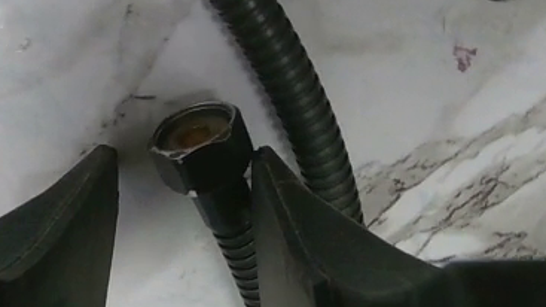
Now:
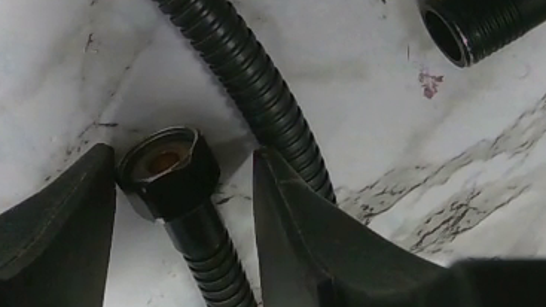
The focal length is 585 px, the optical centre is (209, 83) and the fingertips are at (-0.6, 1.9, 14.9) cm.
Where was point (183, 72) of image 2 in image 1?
[216, 44]
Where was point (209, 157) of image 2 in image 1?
[242, 130]
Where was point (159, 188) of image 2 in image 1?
[193, 161]
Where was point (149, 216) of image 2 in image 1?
[181, 189]
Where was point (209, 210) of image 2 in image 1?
[240, 186]
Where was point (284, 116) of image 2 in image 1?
[307, 96]
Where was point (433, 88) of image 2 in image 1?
[467, 62]
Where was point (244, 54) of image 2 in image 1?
[273, 29]
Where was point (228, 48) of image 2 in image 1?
[257, 21]
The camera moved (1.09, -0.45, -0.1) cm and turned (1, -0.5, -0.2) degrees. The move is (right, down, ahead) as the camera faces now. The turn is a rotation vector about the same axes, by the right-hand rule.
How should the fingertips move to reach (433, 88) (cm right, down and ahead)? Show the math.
Match in image 1: (467, 62)
Lens distortion: small
Without the rotation = (467, 62) rotated by (-1, 0.5, 0.2) degrees = (473, 73)
Parallax in x = 473 - 433 = 40 px
Pixels from centre = 473 - 209 = 264 px
Depth = (focal length * move right - pixels from centre * move ahead) / parallax = (585 * 1.09 - 264 * (-0.1)) / 40 = (637.65 - (-26.4)) / 40 = 664.05 / 40 = 16.6 cm
Right of the camera = (x - centre x) * depth / focal length = (433 - 209) * 16.6 / 585 = 6.4 cm
Down from the camera = (y - centre y) * depth / focal length = (88 - 83) * 16.6 / 585 = 0.1 cm
From the fingertips = (right, down, depth) - fingertips = (6.4, 0.1, 16.6) - (-0.6, 1.9, 14.9) = (7.0, -1.8, 1.7) cm
If I closed now, would that point be between the fingertips? no
